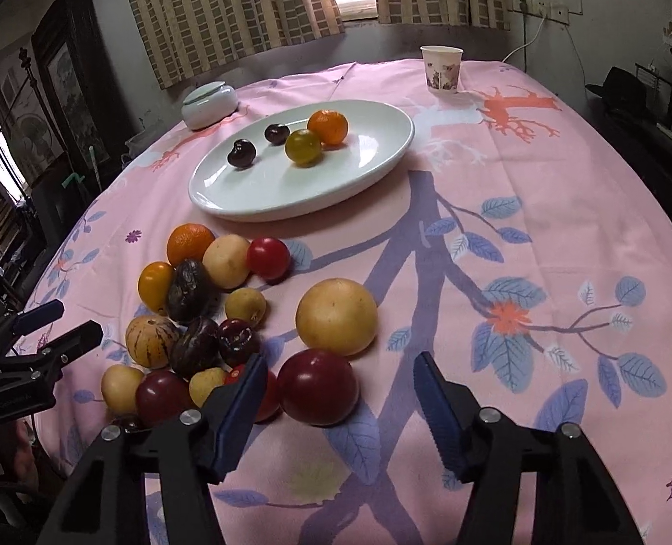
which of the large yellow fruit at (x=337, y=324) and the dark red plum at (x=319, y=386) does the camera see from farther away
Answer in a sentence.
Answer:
Comparing how far the large yellow fruit at (x=337, y=324) and the dark red plum at (x=319, y=386) are from the camera, the farther is the large yellow fruit.
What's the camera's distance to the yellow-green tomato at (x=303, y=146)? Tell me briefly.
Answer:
The depth of the yellow-green tomato at (x=303, y=146) is 28.6 centimeters.
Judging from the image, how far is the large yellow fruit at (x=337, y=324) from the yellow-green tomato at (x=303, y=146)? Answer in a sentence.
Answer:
Between the large yellow fruit at (x=337, y=324) and the yellow-green tomato at (x=303, y=146), the distance is 21.1 centimeters.
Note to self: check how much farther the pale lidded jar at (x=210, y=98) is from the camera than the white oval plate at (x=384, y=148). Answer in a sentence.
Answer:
The pale lidded jar at (x=210, y=98) sits deeper in the scene than the white oval plate at (x=384, y=148), by 23.1 centimeters.
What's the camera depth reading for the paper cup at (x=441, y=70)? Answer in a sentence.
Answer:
Along the camera's viewing axis, the paper cup at (x=441, y=70) is 37.8 centimeters out.
